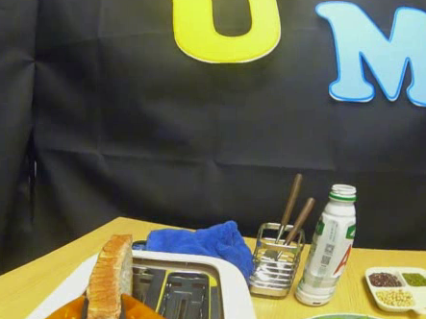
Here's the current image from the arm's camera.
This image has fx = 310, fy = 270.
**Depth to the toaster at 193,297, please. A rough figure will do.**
Around 18 cm.

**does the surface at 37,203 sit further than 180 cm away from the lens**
no

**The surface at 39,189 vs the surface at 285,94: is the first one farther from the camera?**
yes

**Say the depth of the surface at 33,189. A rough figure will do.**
92 cm, roughly.

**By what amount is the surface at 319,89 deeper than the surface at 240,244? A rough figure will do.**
Just about 22 cm.

